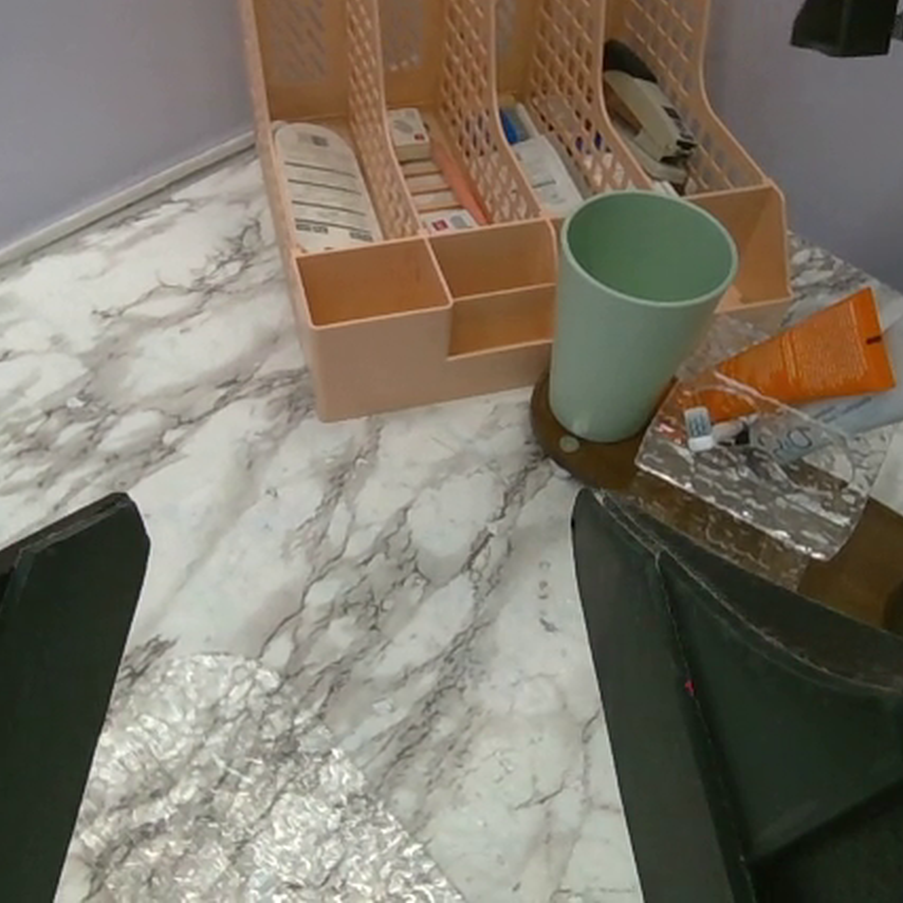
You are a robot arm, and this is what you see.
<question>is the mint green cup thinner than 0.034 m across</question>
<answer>nope</answer>
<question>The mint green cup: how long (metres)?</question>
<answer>Estimated 0.133 m.</answer>
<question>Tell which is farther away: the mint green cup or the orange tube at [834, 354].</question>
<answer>It's the mint green cup.</answer>
